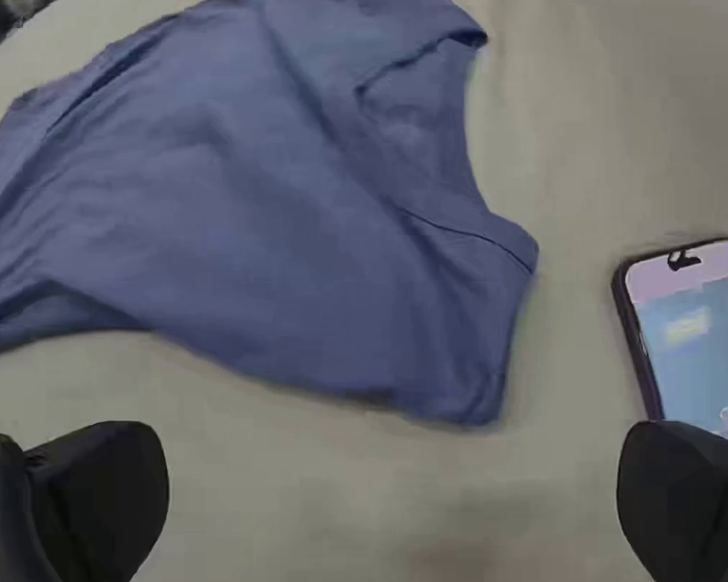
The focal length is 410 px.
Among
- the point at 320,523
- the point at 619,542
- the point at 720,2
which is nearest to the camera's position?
the point at 619,542

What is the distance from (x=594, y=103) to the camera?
0.211 metres

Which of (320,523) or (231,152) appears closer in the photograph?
(320,523)

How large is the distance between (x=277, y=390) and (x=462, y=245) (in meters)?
0.113

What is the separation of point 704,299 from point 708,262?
20 mm

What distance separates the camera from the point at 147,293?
227mm

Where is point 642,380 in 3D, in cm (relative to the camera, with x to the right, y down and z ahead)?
(11.5, 4.1, 14.4)

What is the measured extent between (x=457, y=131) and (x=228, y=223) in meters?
0.149

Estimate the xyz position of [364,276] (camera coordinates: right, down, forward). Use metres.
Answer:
(0.000, -0.007, 0.201)

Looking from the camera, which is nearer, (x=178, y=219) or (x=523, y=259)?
(x=523, y=259)

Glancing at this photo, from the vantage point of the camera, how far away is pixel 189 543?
0.168 meters

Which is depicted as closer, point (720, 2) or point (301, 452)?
point (301, 452)

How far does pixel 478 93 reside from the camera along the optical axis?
0.236 m

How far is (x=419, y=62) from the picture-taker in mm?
262

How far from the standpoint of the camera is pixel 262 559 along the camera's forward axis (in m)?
0.160

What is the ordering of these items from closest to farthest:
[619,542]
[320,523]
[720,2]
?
[619,542], [320,523], [720,2]

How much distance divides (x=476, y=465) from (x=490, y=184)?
0.140 m

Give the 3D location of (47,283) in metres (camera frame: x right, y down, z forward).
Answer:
(-0.232, 0.002, 0.244)

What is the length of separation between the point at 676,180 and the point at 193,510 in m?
0.305

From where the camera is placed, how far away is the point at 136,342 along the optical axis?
0.218 m

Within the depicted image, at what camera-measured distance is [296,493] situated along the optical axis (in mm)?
169

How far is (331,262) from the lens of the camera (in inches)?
8.25

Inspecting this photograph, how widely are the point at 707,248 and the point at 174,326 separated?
27.7 cm
